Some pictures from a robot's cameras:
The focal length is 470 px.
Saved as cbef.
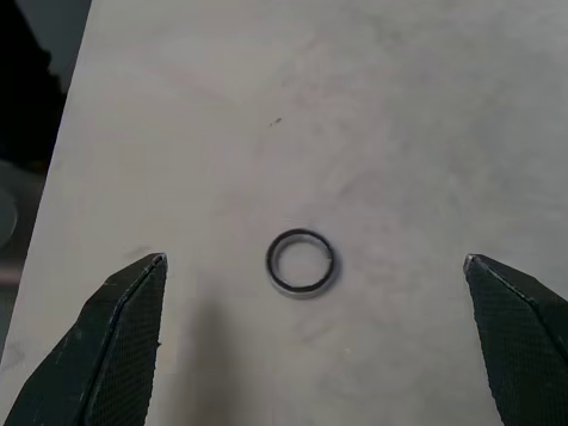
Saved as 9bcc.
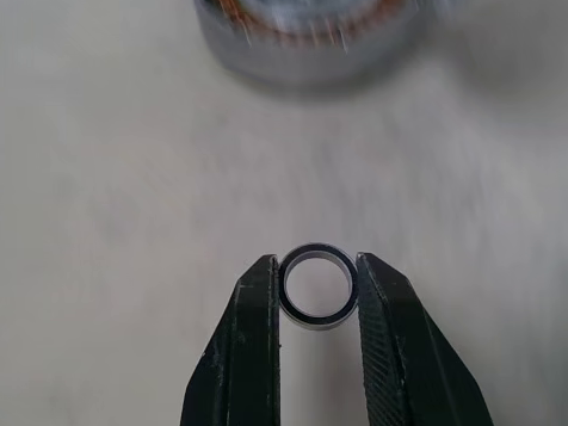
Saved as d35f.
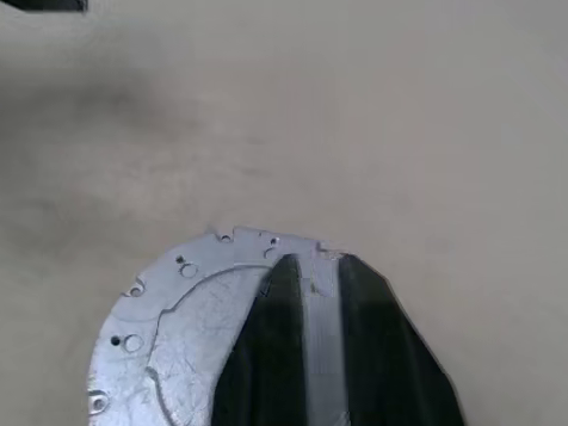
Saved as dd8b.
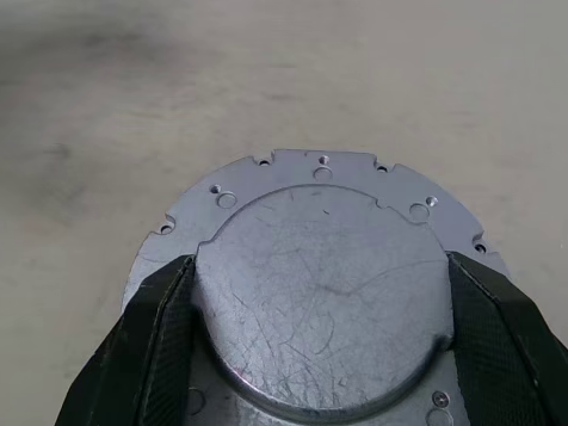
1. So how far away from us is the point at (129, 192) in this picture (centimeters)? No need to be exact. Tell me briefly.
About 17 centimetres from the camera.
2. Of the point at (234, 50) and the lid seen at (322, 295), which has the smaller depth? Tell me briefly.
Closer: the lid seen at (322, 295)
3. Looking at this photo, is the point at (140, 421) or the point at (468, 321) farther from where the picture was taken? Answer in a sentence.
It's the point at (468, 321).
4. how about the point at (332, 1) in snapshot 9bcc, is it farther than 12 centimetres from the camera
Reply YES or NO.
YES
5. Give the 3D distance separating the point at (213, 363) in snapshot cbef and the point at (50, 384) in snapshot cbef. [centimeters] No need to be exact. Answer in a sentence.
My estimate is 6 centimetres.
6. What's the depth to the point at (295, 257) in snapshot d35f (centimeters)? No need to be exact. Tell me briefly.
11 centimetres from the camera.
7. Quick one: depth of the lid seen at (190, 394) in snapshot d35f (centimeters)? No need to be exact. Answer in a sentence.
The camera is 10 centimetres from the lid seen at (190, 394) in snapshot d35f.
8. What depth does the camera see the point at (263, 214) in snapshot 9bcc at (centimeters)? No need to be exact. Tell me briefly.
Roughly 18 centimetres.
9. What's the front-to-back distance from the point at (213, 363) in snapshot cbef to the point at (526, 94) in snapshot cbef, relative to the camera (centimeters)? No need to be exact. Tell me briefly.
Approximately 4 centimetres.
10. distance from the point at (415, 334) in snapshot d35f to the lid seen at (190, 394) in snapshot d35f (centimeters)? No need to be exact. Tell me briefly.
Approximately 5 centimetres.
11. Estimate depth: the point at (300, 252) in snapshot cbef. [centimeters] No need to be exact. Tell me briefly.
Roughly 13 centimetres from the viewpoint.
